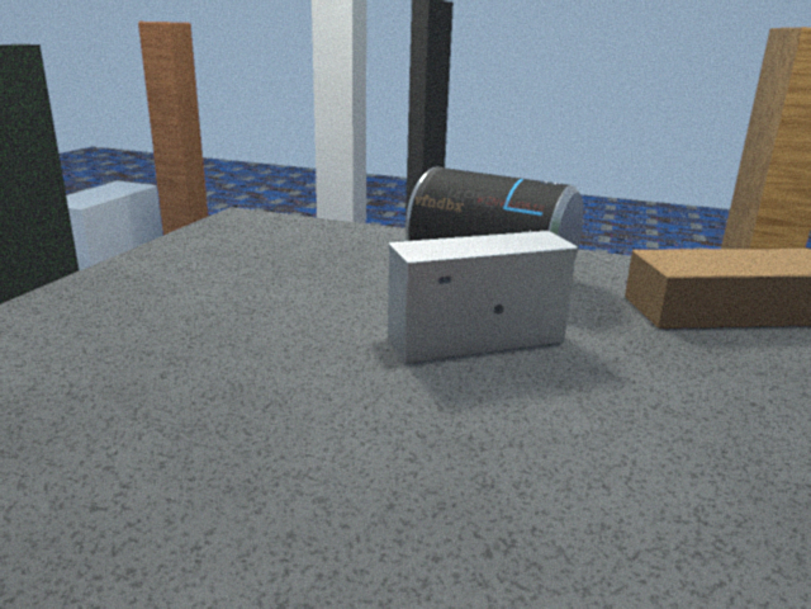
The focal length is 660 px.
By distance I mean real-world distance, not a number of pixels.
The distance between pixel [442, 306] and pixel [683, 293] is 158 mm.
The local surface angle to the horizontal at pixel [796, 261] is 0 degrees.
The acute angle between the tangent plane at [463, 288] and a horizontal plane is 90 degrees.
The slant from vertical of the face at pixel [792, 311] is 0 degrees.
